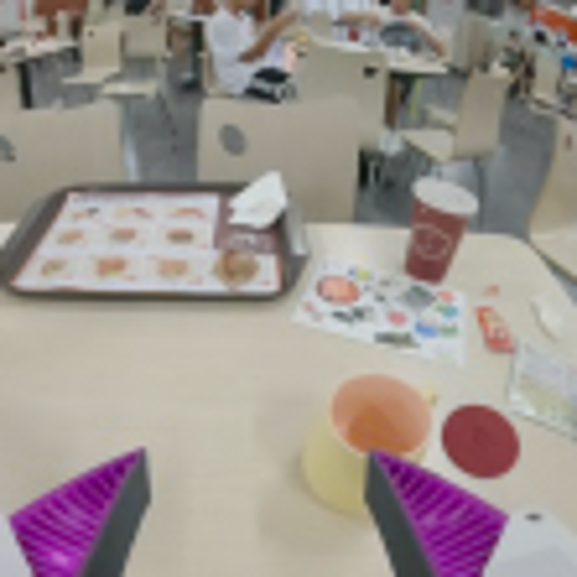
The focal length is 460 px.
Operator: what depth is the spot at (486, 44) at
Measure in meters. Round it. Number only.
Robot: 5.71
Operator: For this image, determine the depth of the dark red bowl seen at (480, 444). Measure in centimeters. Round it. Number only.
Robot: 41
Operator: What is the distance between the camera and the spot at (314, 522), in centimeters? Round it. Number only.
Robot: 34
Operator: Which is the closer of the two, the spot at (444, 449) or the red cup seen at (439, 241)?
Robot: spot at (444, 449)
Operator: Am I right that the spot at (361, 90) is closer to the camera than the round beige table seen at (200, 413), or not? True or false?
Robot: False
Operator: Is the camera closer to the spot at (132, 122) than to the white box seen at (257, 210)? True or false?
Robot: False
